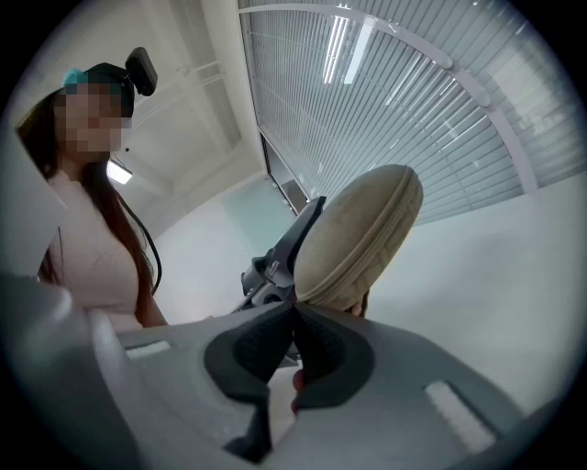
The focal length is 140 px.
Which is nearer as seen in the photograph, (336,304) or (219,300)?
(336,304)

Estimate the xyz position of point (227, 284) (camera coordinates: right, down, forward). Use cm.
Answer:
(-111.9, 84.6, 207.4)

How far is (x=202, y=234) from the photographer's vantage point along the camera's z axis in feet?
7.183

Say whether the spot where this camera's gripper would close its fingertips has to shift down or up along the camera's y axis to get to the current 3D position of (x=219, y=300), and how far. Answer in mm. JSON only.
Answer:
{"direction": "down", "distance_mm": 1091}

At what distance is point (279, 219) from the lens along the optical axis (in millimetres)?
2255

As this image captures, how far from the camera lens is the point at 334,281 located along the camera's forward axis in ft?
0.272

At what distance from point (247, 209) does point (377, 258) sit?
2.388m

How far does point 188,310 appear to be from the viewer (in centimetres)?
199.7

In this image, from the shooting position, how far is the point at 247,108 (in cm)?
122.7

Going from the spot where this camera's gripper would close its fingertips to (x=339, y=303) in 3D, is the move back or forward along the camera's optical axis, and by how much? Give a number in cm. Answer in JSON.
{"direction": "back", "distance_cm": 2.3}

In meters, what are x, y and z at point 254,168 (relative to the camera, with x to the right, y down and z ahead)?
(-0.821, -1.317, 2.613)

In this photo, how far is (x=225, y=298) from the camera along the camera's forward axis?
2.039 m

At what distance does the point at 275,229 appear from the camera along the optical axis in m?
2.231

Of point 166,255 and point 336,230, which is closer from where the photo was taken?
point 336,230

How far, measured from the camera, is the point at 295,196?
7.823ft

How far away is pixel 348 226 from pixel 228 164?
328.6 centimetres

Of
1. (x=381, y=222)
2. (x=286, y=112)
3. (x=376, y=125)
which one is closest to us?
(x=381, y=222)

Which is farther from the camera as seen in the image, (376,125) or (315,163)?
(315,163)

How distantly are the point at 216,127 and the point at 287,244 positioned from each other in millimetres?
2960

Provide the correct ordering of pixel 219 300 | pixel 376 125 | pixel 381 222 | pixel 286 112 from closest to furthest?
pixel 381 222 < pixel 376 125 < pixel 286 112 < pixel 219 300

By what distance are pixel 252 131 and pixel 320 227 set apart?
2216mm

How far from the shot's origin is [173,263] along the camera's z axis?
2104 mm

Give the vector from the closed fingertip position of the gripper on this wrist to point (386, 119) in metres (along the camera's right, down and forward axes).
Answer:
(0.286, -0.397, 0.196)

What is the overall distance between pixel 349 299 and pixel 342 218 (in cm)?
5.5

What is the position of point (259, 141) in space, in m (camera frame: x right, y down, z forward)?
(-0.471, -1.205, 1.605)

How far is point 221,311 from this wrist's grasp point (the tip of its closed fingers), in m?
2.610

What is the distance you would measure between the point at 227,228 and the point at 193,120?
6.712ft
